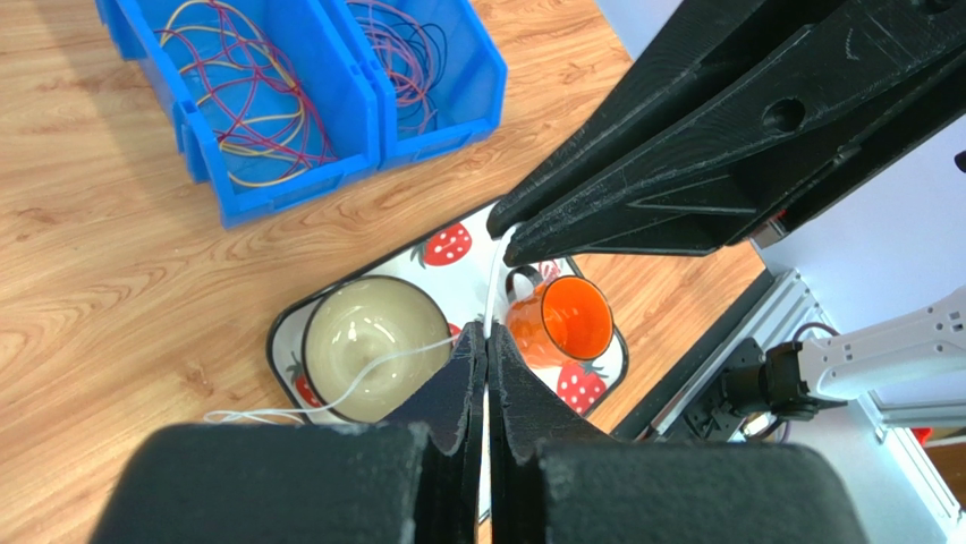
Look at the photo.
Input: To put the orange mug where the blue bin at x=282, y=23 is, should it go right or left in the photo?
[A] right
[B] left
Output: [B]
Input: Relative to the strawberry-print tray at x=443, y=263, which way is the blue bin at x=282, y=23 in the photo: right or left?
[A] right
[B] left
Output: [B]
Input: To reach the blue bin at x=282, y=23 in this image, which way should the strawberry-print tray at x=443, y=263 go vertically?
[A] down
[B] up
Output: [B]
